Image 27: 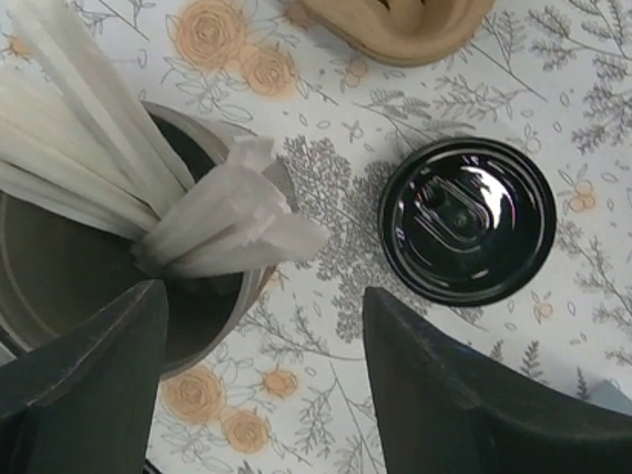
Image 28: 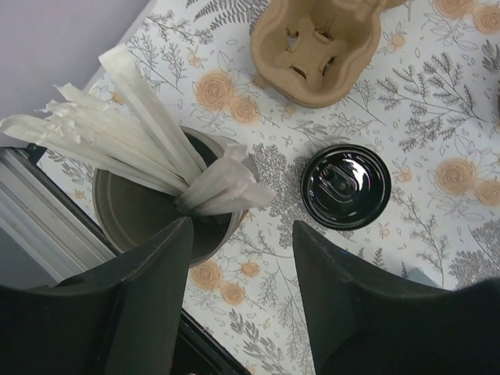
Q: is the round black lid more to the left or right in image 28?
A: right
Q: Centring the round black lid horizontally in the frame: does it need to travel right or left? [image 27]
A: left
